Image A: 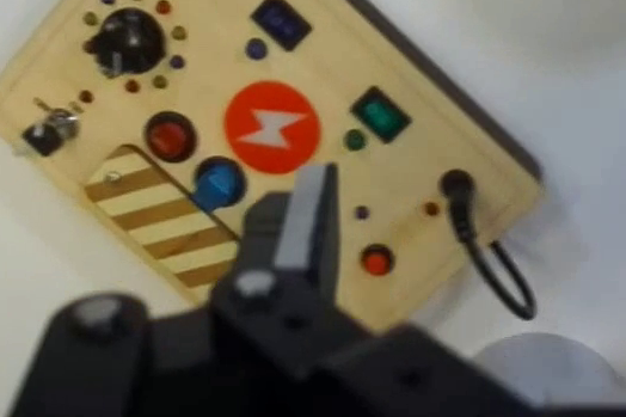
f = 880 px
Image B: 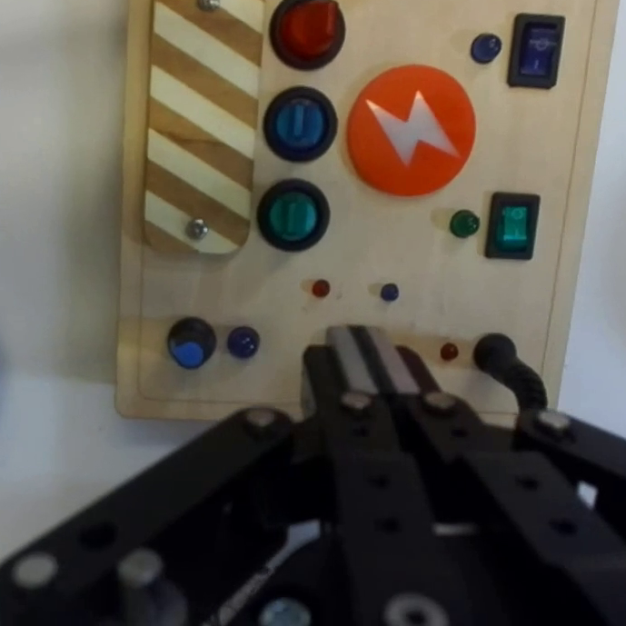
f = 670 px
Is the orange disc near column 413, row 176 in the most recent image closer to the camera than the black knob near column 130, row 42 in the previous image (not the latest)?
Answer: yes
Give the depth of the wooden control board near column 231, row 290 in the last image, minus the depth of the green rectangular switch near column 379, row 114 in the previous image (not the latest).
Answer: -0.132 metres
